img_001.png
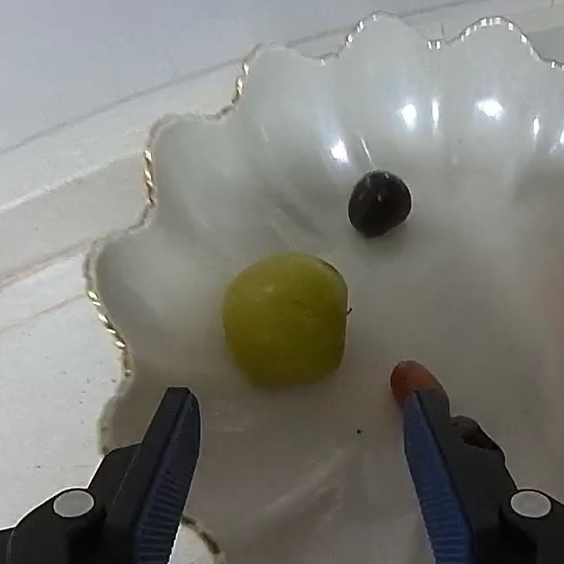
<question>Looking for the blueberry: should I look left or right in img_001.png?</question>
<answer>right</answer>
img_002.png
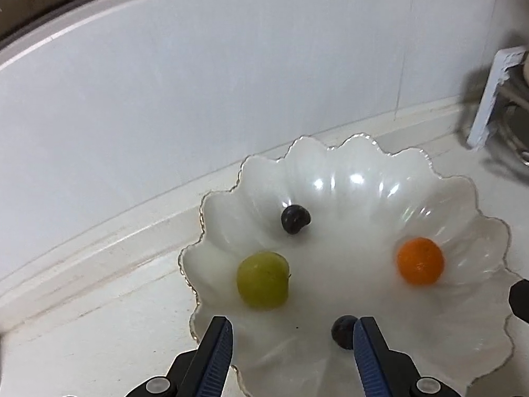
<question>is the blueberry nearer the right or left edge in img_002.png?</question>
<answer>right</answer>
